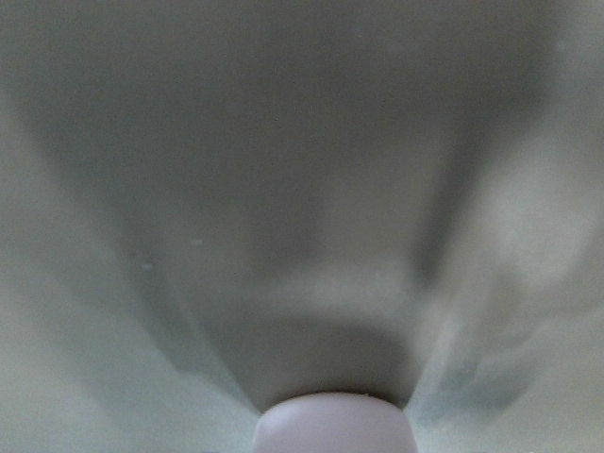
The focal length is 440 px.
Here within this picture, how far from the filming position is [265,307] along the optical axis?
11.5cm

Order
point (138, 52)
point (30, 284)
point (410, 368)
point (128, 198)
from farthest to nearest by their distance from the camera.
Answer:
1. point (410, 368)
2. point (30, 284)
3. point (128, 198)
4. point (138, 52)

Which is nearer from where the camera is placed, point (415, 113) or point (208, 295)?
point (415, 113)

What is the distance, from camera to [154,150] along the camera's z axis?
0.252 feet

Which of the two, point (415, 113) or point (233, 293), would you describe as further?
point (233, 293)

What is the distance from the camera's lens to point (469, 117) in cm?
7.2

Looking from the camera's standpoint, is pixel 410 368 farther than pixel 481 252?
Yes

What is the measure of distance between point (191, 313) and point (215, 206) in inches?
1.70

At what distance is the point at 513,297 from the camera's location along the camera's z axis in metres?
0.112

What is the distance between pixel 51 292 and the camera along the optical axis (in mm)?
110

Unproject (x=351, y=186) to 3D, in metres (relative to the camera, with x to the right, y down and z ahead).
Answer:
(0.009, -0.007, 0.083)

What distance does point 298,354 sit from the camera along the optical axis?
0.135 m

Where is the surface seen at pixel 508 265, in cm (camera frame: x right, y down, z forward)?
(4.8, 1.0, 10.2)

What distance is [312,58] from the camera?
0.211 feet

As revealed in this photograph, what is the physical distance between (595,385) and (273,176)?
14.9 cm

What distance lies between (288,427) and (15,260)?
9.3 centimetres

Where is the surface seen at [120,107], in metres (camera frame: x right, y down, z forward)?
(-0.029, -0.019, 0.070)

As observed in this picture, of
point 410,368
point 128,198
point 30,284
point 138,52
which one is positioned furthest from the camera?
point 410,368

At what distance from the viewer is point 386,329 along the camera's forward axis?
0.124m

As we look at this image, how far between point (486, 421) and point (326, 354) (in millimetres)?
95

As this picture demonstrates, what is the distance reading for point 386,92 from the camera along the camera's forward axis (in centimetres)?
6.8

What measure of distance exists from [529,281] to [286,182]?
67 mm

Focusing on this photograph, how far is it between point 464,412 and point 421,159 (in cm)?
13.7
